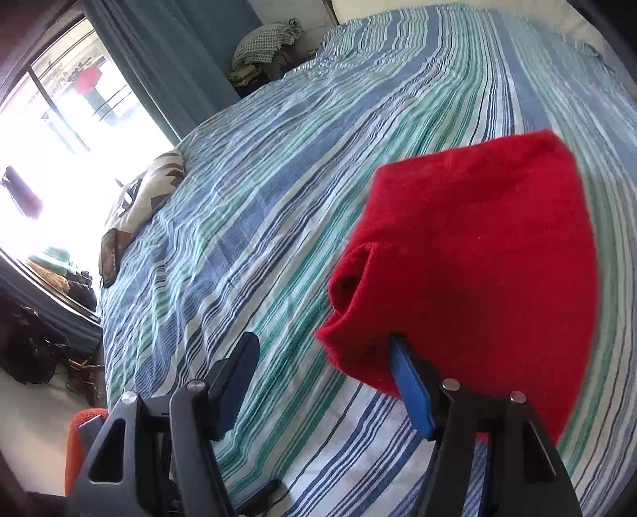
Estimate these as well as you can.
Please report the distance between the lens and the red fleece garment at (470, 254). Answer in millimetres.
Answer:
Approx. 134 mm
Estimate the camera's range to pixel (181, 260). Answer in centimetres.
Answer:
Approx. 32.8 cm
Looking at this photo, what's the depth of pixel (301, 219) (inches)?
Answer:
Approx. 10.4 in
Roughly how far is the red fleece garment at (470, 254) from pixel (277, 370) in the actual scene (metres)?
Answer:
Approx. 0.164 m
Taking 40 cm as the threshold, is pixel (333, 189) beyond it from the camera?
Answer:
Nope
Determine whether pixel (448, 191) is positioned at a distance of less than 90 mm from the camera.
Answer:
Nope
